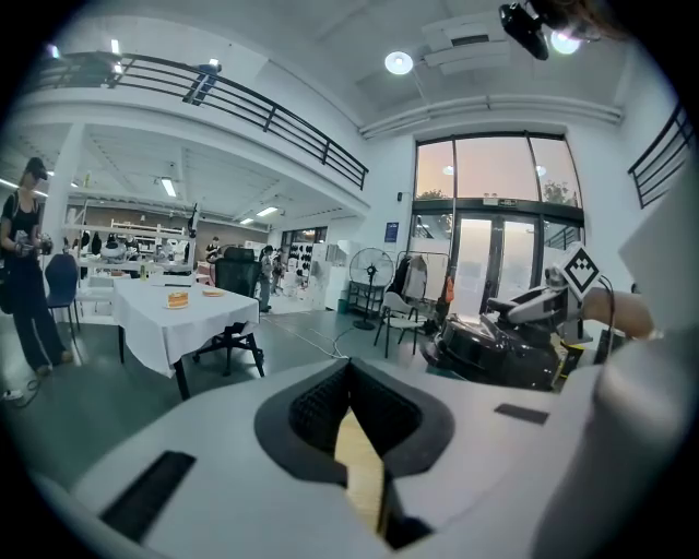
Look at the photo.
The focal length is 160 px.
Prompt: The cooker @ (490, 349) and point (500, 261): distance in cm? No need to be exact. Tell me briefly.
Response: roughly 339 cm

Prompt: Is point (330, 247) nearer the camera than the cooker @ (490, 349), or is it the reverse? Tell me briefly.
Response: The cooker @ (490, 349) is the nearer one.

Prompt: What's the distance from my viewpoint to point (256, 178) in cm? No need to be exact. Tell me briefly.
Response: Around 283 cm.

Prompt: When you look at this photo, can you tell me which of the two, point (265, 182) or point (500, 261), is positioned farther away from the camera that took it? Tell me briefly.
Response: Point (265, 182) is further.

Prompt: What's the distance to point (316, 224) from the camera position in cm? No need to be exact. Tell me briefly.
Response: 512 cm, roughly.

Prompt: Find the depth of point (435, 140). Answer in cm. No need to be exact. Tell me briefly.
Response: About 302 cm.

